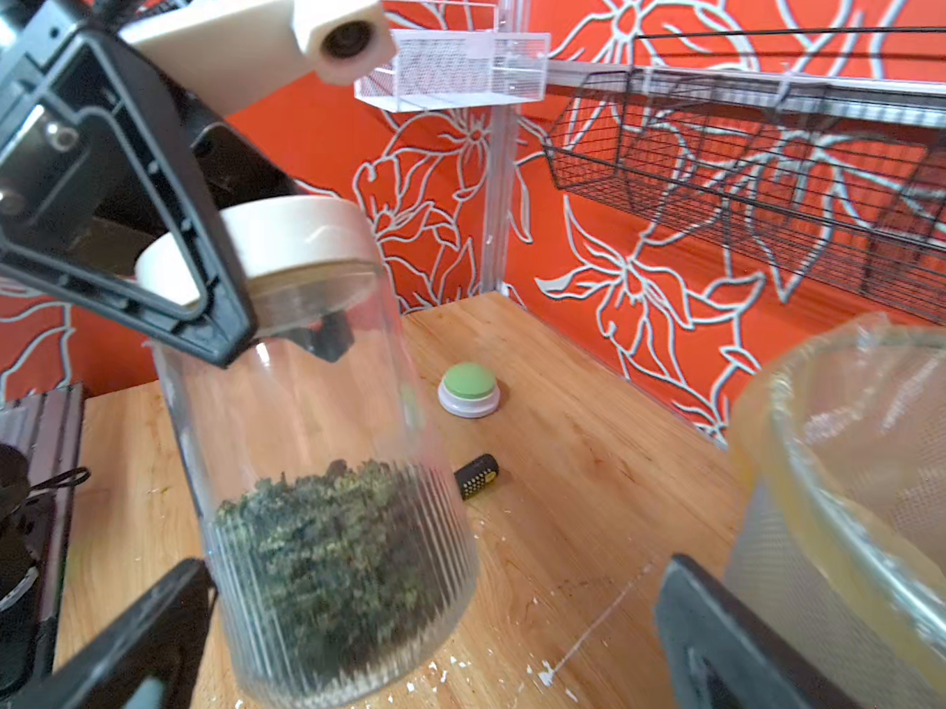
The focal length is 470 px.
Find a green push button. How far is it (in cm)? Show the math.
Position in the image: (468, 391)
Opposite edges: (462, 363), (475, 419)
Apparent size = sqrt((475 - 462)^2 + (419 - 363)^2) = 57 px
Real size: about 8.2 cm
Depth = focal length * real size / apparent size = 470 * 8.2 / 57 = 67.6 cm
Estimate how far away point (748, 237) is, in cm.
55.0
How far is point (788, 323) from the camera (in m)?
0.535
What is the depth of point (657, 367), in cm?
69.8
